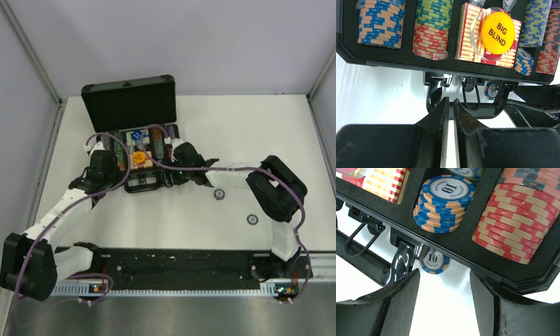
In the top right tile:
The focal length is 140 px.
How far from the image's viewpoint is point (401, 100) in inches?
8.14

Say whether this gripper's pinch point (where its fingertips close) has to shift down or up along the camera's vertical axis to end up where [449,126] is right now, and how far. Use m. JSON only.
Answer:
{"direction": "down", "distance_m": 0.058}

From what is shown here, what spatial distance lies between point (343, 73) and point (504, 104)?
0.24 m

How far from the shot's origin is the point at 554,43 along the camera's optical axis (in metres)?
0.21

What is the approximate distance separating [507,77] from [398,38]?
0.15 m

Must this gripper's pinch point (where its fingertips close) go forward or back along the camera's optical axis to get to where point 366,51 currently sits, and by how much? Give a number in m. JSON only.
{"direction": "back", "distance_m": 0.024}

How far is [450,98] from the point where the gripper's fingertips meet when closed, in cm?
8.7

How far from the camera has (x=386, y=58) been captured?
132mm

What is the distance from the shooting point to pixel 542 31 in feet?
0.63

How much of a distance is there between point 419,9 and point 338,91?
0.481 feet

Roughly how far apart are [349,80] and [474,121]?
0.17m

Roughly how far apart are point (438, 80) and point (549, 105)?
15.9 cm

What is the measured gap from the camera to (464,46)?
0.15 m

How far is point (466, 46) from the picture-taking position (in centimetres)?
14.9

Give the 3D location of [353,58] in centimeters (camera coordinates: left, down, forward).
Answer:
(8.7, -2.4, 12.2)

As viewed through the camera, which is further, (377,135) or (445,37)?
(445,37)

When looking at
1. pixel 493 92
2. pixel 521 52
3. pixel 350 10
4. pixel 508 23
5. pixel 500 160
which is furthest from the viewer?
pixel 493 92

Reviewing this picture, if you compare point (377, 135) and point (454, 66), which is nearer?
point (377, 135)

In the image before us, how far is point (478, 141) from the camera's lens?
38 mm

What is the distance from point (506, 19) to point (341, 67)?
206 millimetres

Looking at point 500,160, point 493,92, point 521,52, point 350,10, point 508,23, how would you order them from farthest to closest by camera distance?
point 493,92
point 521,52
point 508,23
point 350,10
point 500,160

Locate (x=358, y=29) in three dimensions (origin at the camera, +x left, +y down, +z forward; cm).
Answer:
(8.0, -4.8, 11.9)

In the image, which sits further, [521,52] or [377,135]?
[521,52]

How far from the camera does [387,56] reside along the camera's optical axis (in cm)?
13.2

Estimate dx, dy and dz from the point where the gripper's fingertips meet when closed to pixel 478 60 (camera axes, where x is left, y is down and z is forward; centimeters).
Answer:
(-3.2, -4.6, 0.7)

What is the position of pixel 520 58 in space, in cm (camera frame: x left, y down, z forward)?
(-10.8, -3.9, 20.7)

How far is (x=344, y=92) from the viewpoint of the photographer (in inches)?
6.97
